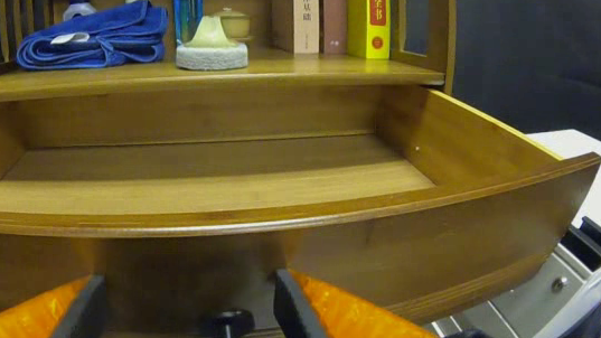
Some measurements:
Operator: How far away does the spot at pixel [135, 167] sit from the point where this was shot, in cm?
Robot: ~38.7 centimeters
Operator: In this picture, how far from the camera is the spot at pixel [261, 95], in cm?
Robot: ~45.0 centimeters
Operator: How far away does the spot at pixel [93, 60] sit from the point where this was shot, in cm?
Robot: ~36.4 centimeters
